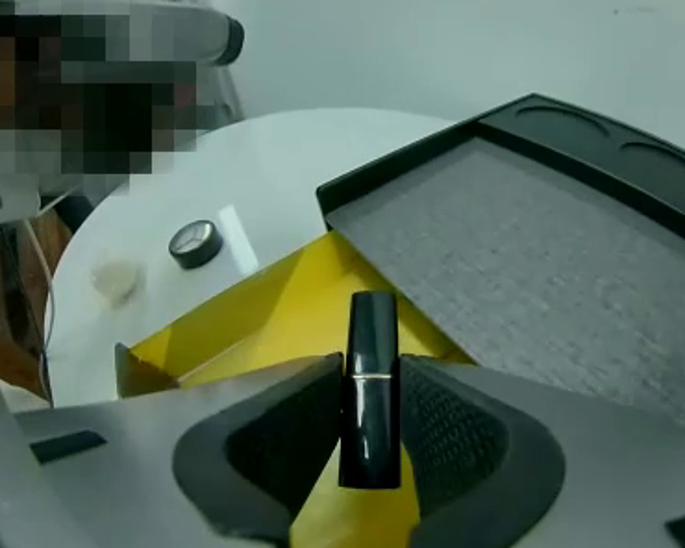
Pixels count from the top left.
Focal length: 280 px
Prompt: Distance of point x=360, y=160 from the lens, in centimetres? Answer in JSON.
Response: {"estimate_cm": 31.9}

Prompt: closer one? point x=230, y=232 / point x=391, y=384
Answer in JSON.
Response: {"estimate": "point x=391, y=384"}

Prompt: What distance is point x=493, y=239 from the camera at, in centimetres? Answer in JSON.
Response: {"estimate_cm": 12.6}

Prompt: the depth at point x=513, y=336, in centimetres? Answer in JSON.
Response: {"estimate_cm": 9.6}

